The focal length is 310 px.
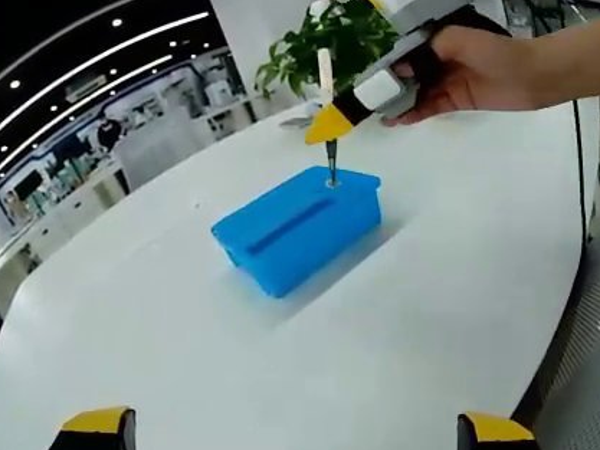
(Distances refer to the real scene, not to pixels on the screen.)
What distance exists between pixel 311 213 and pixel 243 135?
737 mm

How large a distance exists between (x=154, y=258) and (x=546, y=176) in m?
0.615

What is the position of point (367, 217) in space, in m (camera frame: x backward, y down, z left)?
(-0.330, -0.009, -0.074)

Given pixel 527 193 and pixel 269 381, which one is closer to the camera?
pixel 269 381

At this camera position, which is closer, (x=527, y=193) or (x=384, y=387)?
(x=384, y=387)

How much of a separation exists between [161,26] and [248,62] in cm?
176.9

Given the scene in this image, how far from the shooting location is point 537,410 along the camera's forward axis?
0.406 feet

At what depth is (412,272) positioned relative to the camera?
0.265 meters

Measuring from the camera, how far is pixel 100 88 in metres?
3.793

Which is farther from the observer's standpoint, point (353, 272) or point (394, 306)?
point (353, 272)

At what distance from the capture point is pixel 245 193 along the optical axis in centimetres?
55.7

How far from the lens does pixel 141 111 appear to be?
4208 millimetres

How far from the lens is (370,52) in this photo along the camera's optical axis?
606 millimetres

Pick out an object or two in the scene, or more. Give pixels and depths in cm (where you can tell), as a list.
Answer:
- tweezers (333,160)
- container (297,229)
- potted plant (325,38): 59.6 cm

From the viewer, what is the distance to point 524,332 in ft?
0.564

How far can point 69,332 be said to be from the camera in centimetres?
36.7

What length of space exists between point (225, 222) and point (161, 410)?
8.61 inches

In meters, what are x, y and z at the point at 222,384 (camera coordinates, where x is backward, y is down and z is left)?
(-0.223, 0.131, 0.066)
